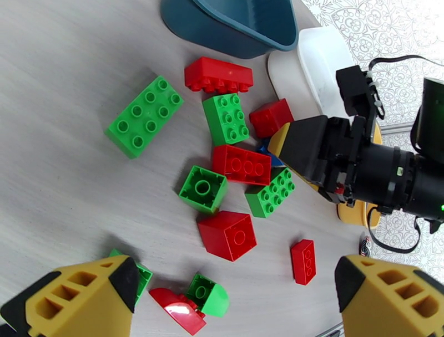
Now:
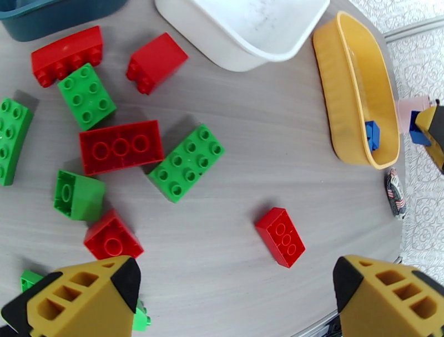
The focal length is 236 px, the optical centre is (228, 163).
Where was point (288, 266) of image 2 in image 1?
[305, 283]
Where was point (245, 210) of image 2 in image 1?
[287, 236]
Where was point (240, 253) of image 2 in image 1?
[278, 268]
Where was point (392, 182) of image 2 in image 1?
[366, 245]
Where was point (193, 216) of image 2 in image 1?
[262, 232]
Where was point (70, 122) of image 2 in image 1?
[206, 131]
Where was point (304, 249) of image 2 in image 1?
[315, 273]
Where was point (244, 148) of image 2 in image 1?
[296, 193]
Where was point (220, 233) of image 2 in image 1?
[272, 249]
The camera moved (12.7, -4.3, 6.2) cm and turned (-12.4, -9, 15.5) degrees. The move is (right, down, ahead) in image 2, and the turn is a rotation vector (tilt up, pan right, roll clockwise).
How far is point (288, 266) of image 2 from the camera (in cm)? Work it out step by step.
Same point in image 1: (305, 283)
Lens distortion: too large to triangulate
Depth by eye ≈ 23.2 cm
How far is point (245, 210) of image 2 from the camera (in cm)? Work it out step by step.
Same point in image 1: (287, 236)
Lens distortion: too large to triangulate
Depth by eye ≈ 23.3 cm
